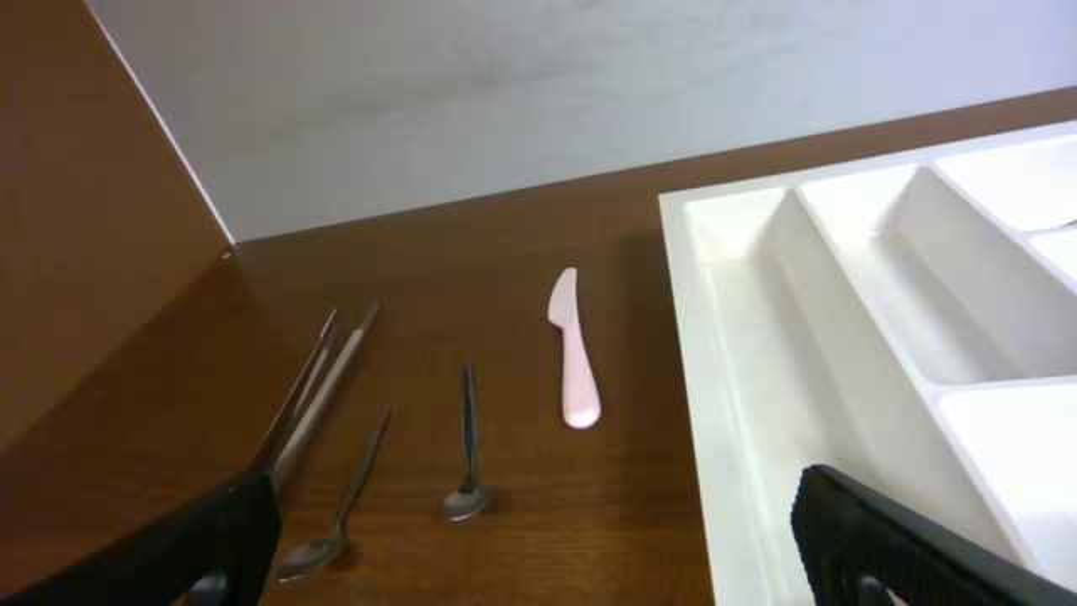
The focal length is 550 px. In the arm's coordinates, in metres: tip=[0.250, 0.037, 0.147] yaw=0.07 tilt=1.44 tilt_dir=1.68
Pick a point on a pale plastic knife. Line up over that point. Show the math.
Pale plastic knife: pixel (581, 406)
Where the gripper would land: below the image
Gap right in the image: about -0.012 m
Gap up in the image: about 0.168 m
Image right, in the arm's axes = (cos(yaw), sin(yaw)) = (cos(0.07), sin(0.07)) = (0.998, 0.070)
Image up, in the arm's axes = (-sin(yaw), cos(yaw)) = (-0.070, 0.998)
Move = gap right * image right + gap up * image up = -0.012 * (0.998, 0.070) + 0.168 * (-0.070, 0.998) = (-0.024, 0.167) m
Goal = tip + move = (0.250, 0.037) + (-0.024, 0.167) = (0.226, 0.204) m
Length of the move = sqrt((-0.024)^2 + 0.167^2) = 0.169 m
Lined up before moving (within 0.02 m)? 0.169 >= 0.02, so no
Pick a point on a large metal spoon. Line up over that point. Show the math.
Large metal spoon: pixel (323, 549)
Where the gripper would land: below the image
Gap right in the image: about -0.153 m
Gap up in the image: about 0.101 m
Image right, in the arm's axes = (cos(yaw), sin(yaw)) = (cos(0.07), sin(0.07)) = (0.998, 0.070)
Image up, in the arm's axes = (-sin(yaw), cos(yaw)) = (-0.070, 0.998)
Move = gap right * image right + gap up * image up = -0.153 * (0.998, 0.070) + 0.101 * (-0.070, 0.998) = (-0.160, 0.090) m
Goal = tip + move = (0.250, 0.037) + (-0.160, 0.090) = (0.090, 0.127) m
Length of the move = sqrt((-0.160)^2 + 0.090^2) = 0.184 m
Lined up before moving (within 0.02 m)? 0.184 >= 0.02, so no
